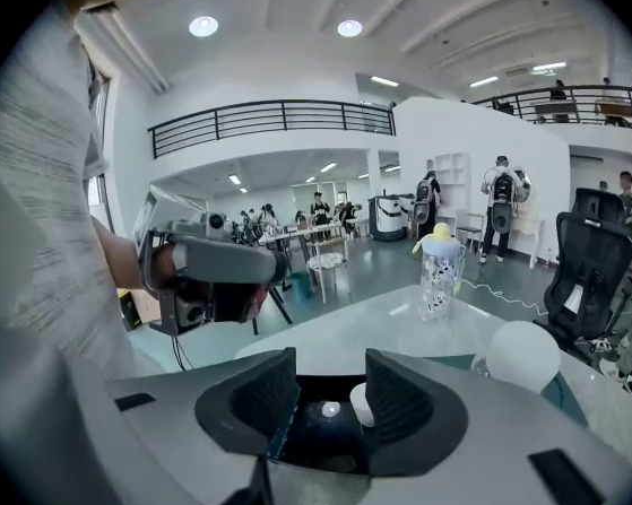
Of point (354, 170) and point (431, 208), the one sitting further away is point (354, 170).
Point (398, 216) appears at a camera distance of 3.8m.
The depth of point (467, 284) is 1.7m.
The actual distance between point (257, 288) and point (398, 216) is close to 4.3m.
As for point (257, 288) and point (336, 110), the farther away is point (336, 110).
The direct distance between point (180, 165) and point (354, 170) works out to 4.6m.
